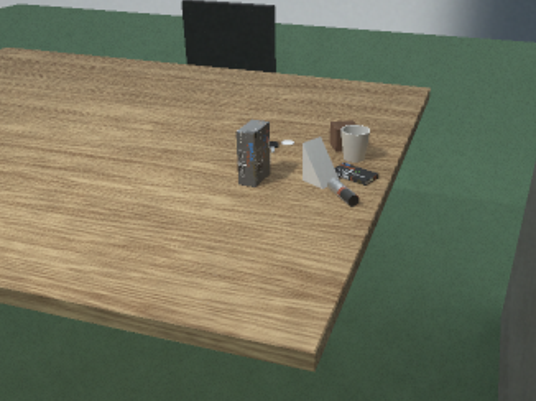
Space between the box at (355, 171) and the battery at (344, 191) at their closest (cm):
3.7
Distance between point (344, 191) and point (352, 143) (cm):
16.0
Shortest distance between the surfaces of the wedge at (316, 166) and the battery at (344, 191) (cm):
1.1
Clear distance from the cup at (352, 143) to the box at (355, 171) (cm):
2.6
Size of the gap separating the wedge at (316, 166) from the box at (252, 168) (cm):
6.1
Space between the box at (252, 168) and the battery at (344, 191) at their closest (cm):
11.4
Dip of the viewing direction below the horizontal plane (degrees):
27
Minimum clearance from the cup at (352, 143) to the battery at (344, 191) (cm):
11.3
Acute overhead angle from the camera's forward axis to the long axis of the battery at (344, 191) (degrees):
22
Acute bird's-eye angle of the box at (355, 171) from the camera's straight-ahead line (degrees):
47
